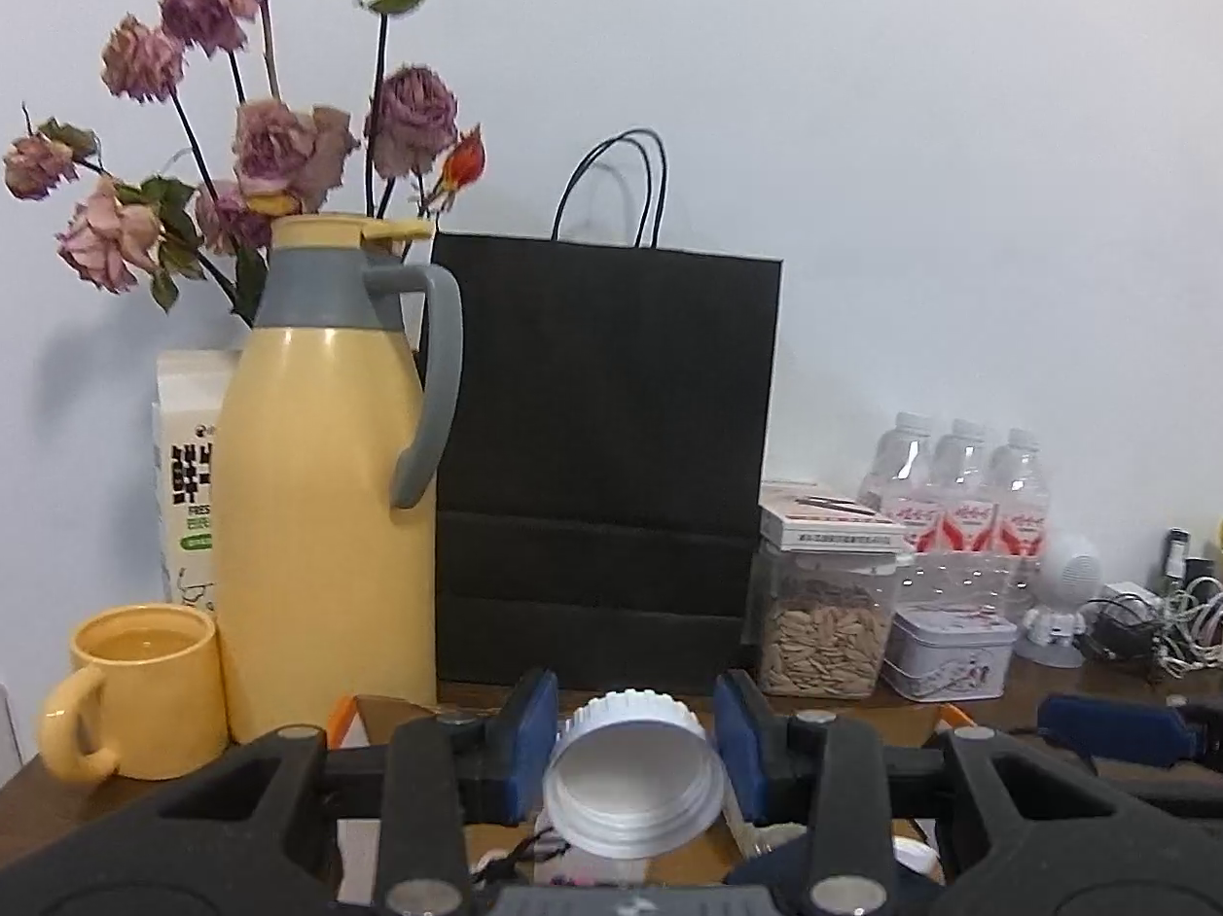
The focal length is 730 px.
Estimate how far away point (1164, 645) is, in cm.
63.4
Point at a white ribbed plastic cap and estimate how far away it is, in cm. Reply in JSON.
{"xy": [634, 777], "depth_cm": 14.6}
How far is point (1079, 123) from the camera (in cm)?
59.3
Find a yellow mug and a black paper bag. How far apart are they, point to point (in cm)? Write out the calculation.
Yellow mug: at (143, 689), depth ≈ 31.7 cm
Black paper bag: at (602, 461), depth ≈ 51.2 cm
Gap across the image ≈ 27.4 cm
Depth gap = 51.2 - 31.7 = 19.5 cm
Straight-line distance = √(gap across the image² + depth gap²) = √(27.4² + 19.5²) = 33.6 cm
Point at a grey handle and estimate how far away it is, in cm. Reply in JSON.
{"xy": [386, 281], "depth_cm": 35.2}
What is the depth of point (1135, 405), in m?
0.66
